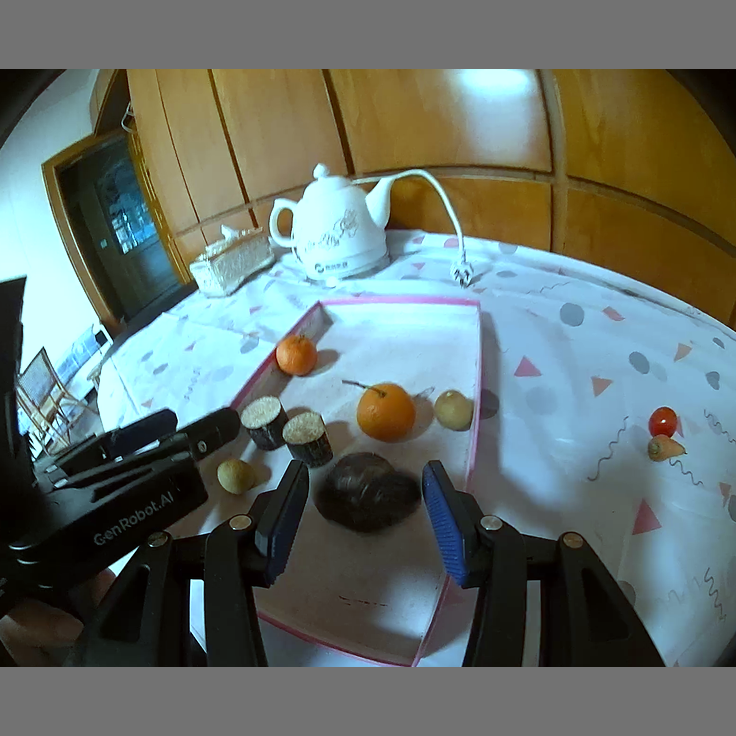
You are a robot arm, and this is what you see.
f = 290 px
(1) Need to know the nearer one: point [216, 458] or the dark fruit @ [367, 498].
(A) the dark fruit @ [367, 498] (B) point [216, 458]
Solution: (A)
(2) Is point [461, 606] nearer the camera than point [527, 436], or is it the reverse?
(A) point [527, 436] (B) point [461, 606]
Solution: (B)
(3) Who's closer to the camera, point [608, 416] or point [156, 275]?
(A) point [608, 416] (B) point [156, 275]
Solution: (A)
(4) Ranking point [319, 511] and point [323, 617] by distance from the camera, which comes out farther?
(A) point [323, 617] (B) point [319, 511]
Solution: (B)
